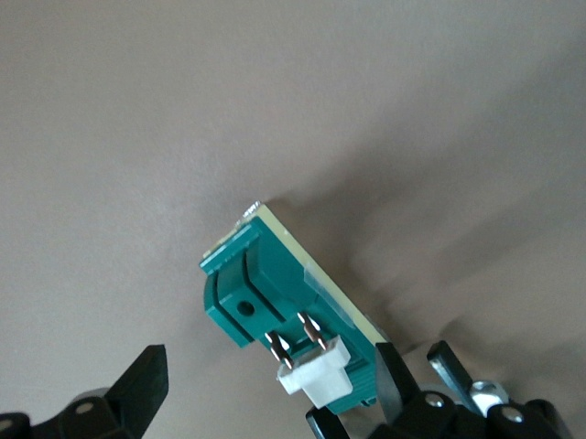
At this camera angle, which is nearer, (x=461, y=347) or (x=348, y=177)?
(x=348, y=177)

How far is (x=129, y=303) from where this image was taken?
238 millimetres

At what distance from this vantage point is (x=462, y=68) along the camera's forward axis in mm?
152

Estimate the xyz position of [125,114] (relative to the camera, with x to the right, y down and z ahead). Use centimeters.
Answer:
(-9.1, -5.7, 19.0)

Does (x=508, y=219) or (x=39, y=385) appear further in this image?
(x=39, y=385)

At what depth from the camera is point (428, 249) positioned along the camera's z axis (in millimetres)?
185

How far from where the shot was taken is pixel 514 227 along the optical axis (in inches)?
6.78

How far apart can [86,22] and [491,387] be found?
0.879 feet

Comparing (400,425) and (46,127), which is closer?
(400,425)

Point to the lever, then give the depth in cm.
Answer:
(320,375), 17.4 cm

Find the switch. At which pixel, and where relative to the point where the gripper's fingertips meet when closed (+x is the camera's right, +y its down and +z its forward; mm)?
(275,292), offset (2, -28, -4)

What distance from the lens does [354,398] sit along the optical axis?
192 millimetres

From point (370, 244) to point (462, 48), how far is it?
0.100 meters

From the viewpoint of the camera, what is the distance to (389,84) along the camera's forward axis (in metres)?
0.160

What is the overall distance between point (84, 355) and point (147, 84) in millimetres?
210

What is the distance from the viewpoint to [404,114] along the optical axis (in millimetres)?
164

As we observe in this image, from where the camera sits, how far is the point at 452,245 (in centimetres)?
18.1

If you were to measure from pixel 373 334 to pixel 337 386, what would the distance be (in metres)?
0.034

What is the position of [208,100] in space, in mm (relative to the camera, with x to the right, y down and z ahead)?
(-44, -61, 179)
